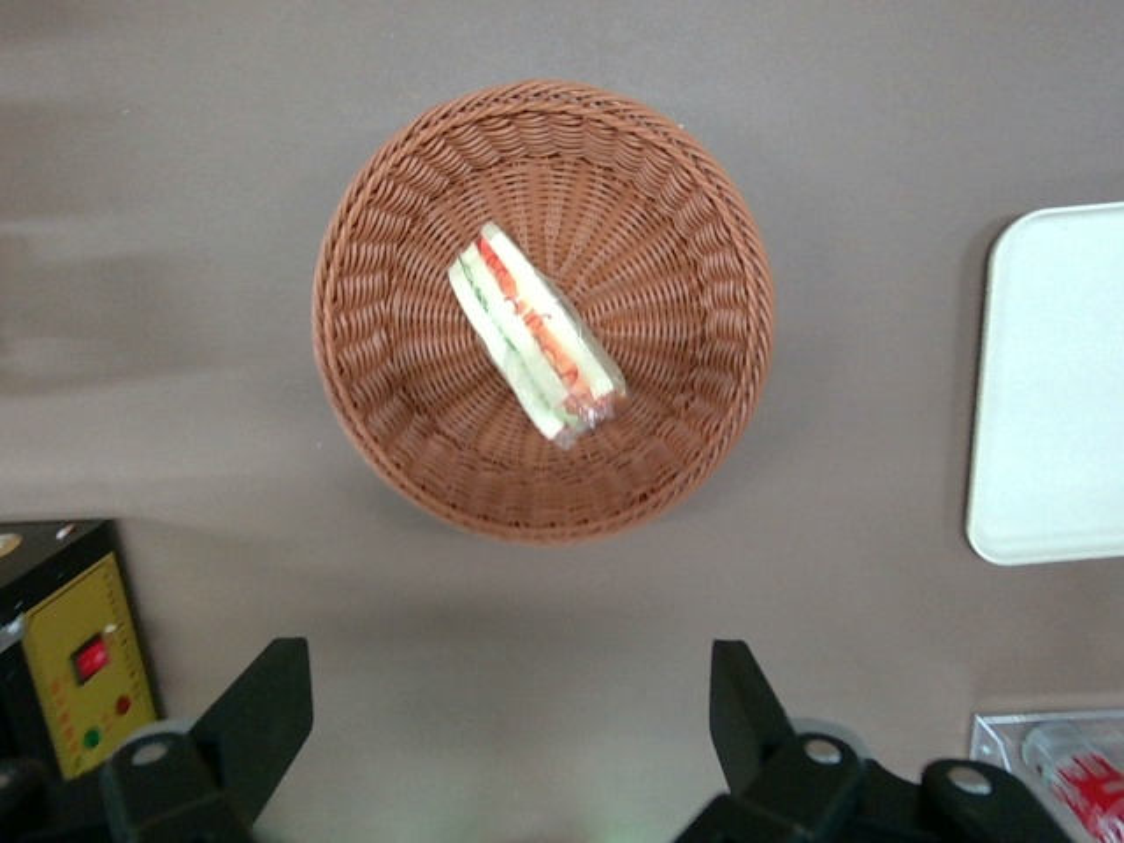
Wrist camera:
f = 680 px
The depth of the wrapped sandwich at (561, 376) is 37.4 centimeters.
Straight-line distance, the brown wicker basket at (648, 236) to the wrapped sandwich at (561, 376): 14.2 centimeters.
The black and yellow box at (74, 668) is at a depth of 47.6 centimeters.
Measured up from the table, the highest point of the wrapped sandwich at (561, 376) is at 13.3 centimeters.
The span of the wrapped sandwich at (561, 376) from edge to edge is 5.2 centimeters.
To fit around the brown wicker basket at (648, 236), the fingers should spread 28.8 centimeters.
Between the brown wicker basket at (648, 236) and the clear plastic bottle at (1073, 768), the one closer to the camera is the brown wicker basket.
